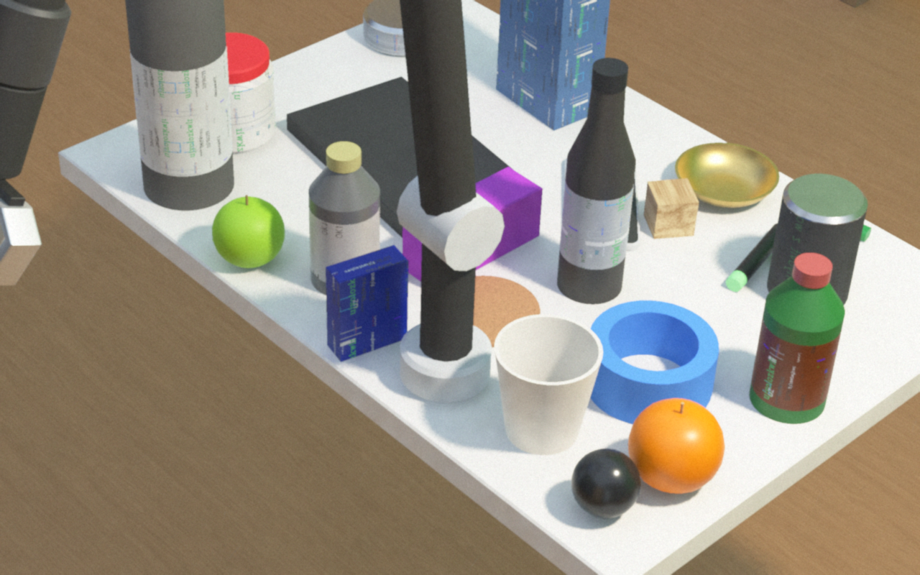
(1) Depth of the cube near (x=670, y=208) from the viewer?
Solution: That's 166 cm.
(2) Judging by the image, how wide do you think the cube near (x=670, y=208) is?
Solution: 5 cm, roughly.
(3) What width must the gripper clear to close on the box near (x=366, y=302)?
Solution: 7 cm wide.
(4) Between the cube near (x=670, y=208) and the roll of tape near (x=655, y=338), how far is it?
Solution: Roughly 17 cm in a straight line.
